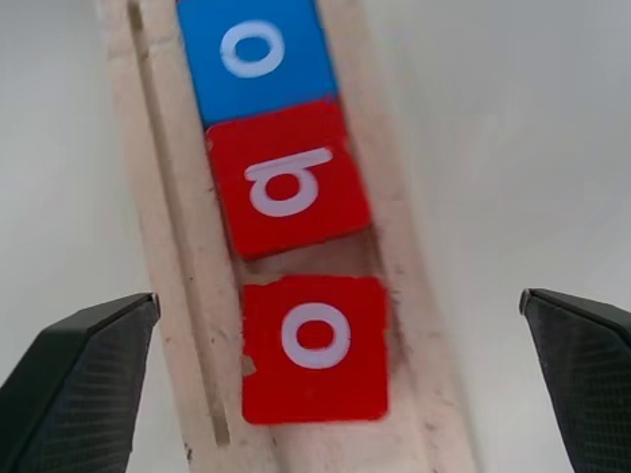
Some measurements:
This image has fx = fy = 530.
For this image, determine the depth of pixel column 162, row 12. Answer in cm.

12.7 cm

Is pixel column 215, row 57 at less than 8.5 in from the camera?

yep

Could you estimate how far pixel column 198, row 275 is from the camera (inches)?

4.6 in

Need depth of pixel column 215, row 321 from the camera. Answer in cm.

11.5 cm

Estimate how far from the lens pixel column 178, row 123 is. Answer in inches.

4.8 in

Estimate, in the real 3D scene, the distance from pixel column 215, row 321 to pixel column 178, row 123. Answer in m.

0.046 m

